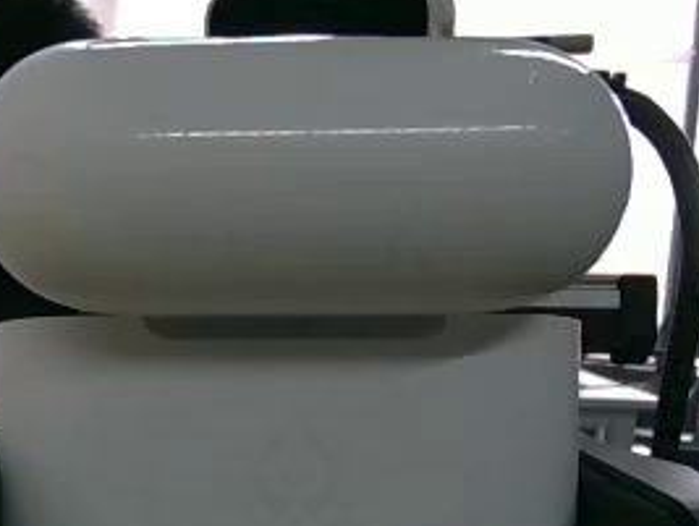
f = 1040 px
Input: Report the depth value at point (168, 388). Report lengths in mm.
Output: Estimated at 83 mm.
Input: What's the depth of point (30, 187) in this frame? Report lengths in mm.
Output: About 74 mm.
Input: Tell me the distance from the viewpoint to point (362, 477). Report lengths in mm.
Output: Depth: 84 mm.
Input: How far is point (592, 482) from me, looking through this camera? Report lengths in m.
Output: 0.090 m or so.
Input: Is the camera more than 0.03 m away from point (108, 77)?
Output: yes
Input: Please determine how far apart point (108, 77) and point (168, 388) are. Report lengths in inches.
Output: Somewhere around 1.0 in.
